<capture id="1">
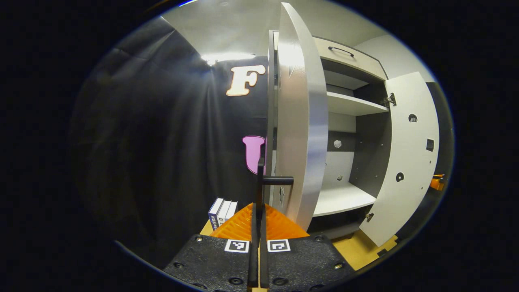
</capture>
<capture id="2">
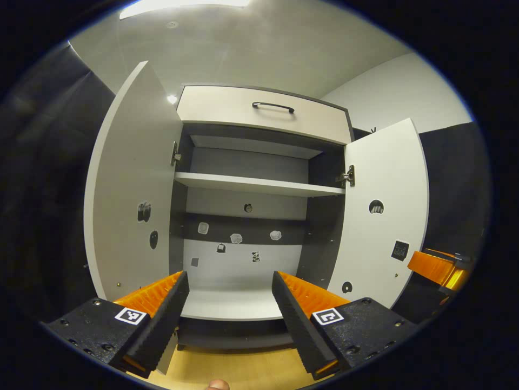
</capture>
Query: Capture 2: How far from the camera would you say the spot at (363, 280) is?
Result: 28.3 cm.
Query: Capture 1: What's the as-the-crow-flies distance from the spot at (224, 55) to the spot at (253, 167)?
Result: 94.1 cm.
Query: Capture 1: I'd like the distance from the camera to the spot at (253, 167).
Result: 74.4 cm.
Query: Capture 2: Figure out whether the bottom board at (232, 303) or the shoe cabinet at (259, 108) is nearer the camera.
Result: The shoe cabinet.
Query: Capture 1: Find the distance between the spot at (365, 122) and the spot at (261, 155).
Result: 58.7 cm.
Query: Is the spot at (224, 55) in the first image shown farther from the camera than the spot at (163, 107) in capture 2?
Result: Yes.
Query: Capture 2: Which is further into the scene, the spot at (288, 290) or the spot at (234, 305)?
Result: The spot at (234, 305).
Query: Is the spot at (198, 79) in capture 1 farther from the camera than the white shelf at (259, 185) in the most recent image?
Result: Yes.
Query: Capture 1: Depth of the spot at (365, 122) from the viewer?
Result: 44.1 cm.
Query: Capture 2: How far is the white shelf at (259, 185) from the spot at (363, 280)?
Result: 34.9 cm.
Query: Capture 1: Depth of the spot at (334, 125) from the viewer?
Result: 53.1 cm.
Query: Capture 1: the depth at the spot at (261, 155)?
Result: 73.0 cm.
